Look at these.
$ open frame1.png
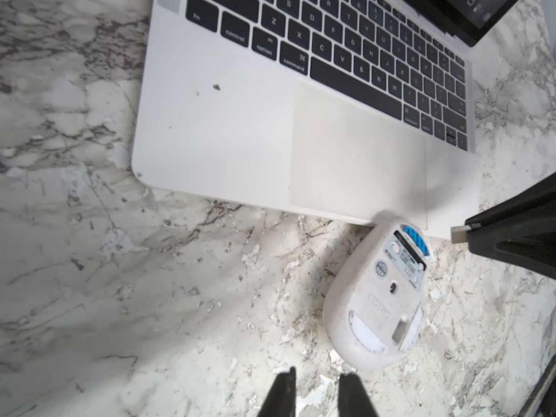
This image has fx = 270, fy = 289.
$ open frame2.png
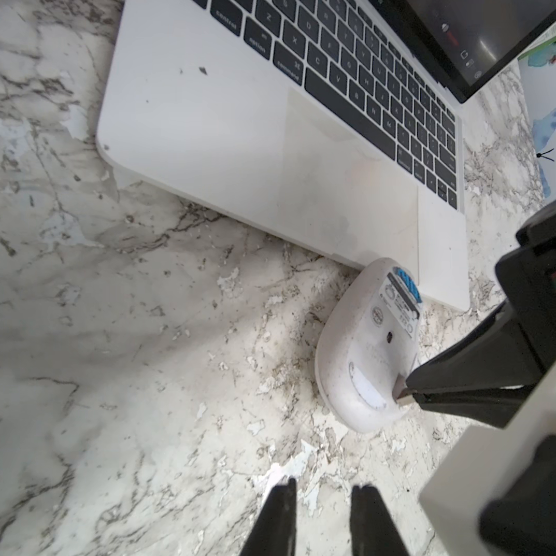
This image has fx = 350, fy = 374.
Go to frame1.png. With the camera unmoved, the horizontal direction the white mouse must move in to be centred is left.
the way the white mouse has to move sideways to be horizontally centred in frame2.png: left.
